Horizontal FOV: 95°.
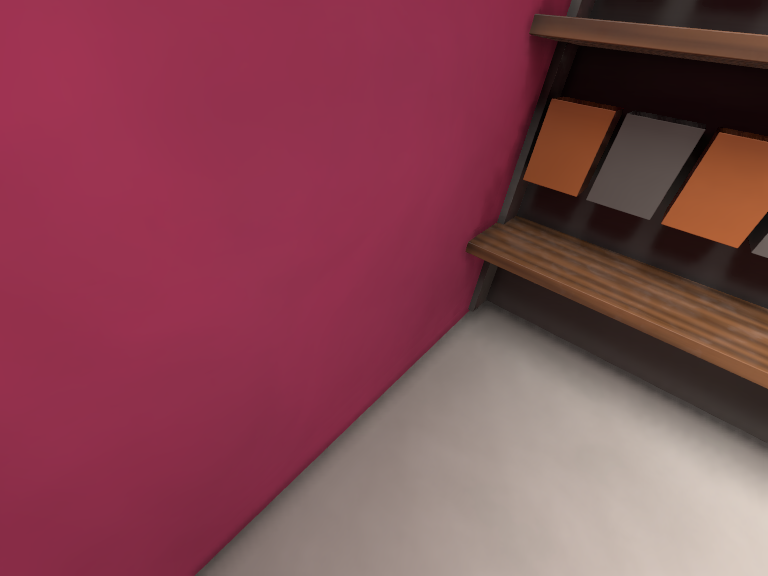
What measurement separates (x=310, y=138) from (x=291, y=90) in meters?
0.049

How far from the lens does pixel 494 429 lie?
0.862 metres

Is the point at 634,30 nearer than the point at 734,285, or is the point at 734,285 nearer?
the point at 634,30

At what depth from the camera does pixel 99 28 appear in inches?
8.12

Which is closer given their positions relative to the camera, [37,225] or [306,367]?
[37,225]

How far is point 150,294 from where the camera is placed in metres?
0.303

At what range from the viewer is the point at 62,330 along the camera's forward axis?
263 mm

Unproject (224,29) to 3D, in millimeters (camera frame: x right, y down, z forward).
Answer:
(-117, -190, 257)

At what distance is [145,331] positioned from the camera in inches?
12.40

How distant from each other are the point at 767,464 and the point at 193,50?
1.396 meters

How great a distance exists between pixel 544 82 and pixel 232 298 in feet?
2.737

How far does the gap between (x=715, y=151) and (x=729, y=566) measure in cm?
79.2

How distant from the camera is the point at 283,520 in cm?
65.5

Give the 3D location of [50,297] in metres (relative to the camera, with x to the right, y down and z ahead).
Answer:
(-0.236, 0.007, 0.247)

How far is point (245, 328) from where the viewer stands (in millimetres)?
411

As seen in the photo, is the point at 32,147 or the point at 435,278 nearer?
the point at 32,147

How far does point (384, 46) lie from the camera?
383mm

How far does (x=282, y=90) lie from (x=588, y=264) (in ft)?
2.698

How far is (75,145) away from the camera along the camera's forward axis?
0.221m

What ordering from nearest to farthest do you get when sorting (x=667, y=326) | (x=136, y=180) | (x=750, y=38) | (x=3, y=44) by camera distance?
(x=3, y=44) < (x=136, y=180) < (x=750, y=38) < (x=667, y=326)

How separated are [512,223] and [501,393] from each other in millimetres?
482

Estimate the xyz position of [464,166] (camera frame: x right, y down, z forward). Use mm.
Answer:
(155, -235, 675)

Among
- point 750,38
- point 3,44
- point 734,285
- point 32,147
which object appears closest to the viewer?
point 3,44
